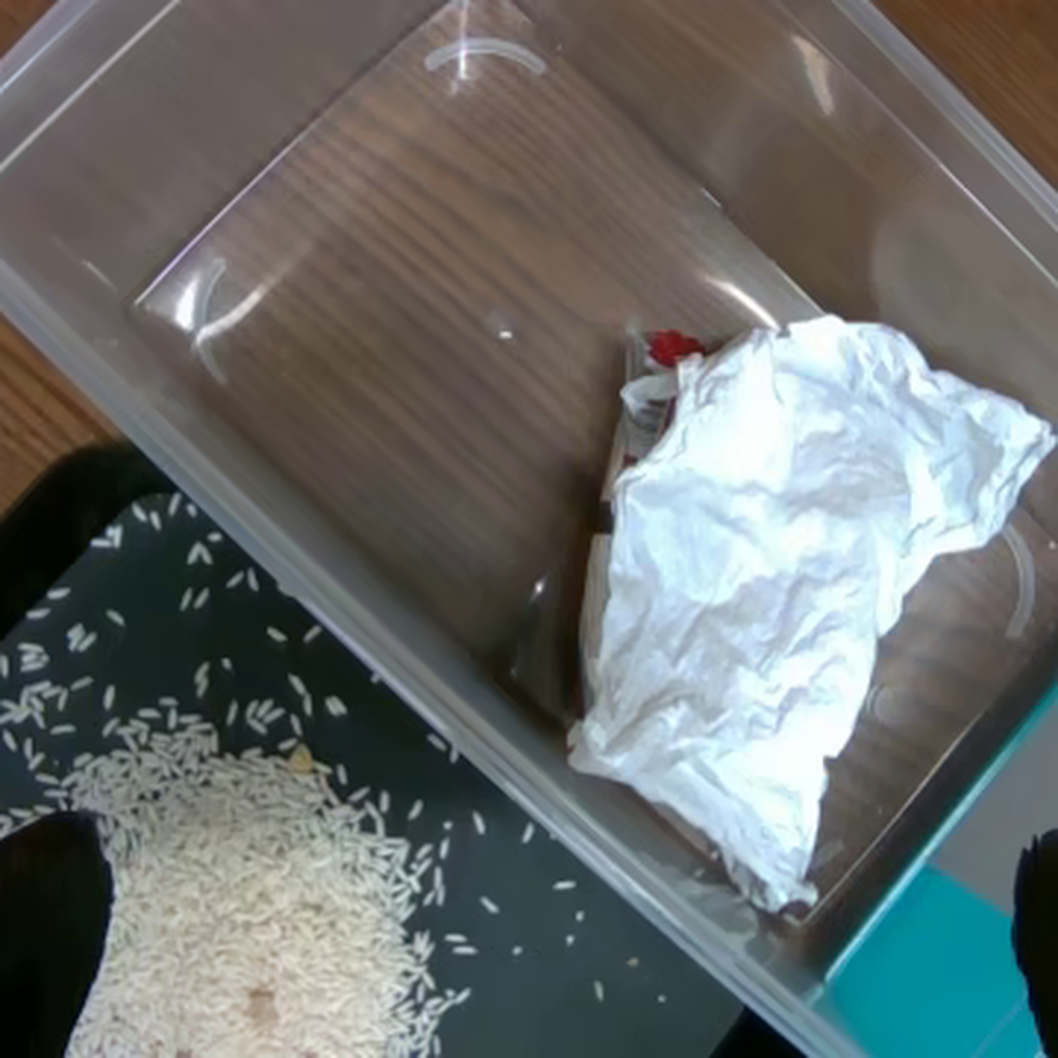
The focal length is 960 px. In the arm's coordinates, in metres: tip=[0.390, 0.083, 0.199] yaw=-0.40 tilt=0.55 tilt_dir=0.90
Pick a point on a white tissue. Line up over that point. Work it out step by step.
White tissue: at (836, 468)
Where the gripper would land: (477, 722)
Error right in the image ≈ 0.105 m
Error up in the image ≈ 0.065 m
Image right, in the arm's axes = (cos(yaw), sin(yaw)) = (cos(-0.40), sin(-0.40)) = (0.921, -0.389)
Image up, in the arm's axes = (-sin(yaw), cos(yaw)) = (0.389, 0.921)
Move = error right × image right + error up × image up = 0.105 × (0.921, -0.389) + 0.065 × (0.389, 0.921) = (0.122, 0.019) m
New position = tip + move = (0.390, 0.083) + (0.122, 0.019) = (0.512, 0.102) m
Length of the move = √(0.122² + 0.019²) = 0.123 m
Lined up before moving (within 0.02 m)? 0.123 ≥ 0.02, so no
